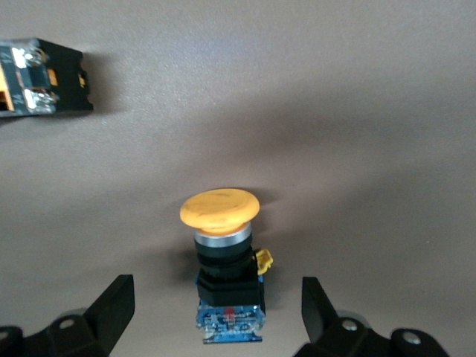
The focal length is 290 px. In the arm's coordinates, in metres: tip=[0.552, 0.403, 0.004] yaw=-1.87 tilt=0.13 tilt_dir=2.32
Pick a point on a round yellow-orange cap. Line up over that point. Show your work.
Round yellow-orange cap: pixel (219, 212)
Going straight down, the gripper lands at: (220, 284)
Error right in the image ~ 0.004 m
Error up in the image ~ 0.052 m
Image right, in the arm's axes = (cos(yaw), sin(yaw)) = (cos(-1.87), sin(-1.87)) = (-0.295, -0.956)
Image up, in the arm's axes = (-sin(yaw), cos(yaw)) = (0.956, -0.295)
Move = error right * image right + error up * image up = 0.004 * (-0.295, -0.956) + 0.052 * (0.956, -0.295) = (0.049, -0.019) m
Goal = tip + move = (0.552, 0.403) + (0.049, -0.019) = (0.601, 0.384) m
Length of the move = sqrt(0.049**2 + (-0.019)**2) = 0.053 m
Already lined up (within 0.02 m)? 0.053 >= 0.02, so no
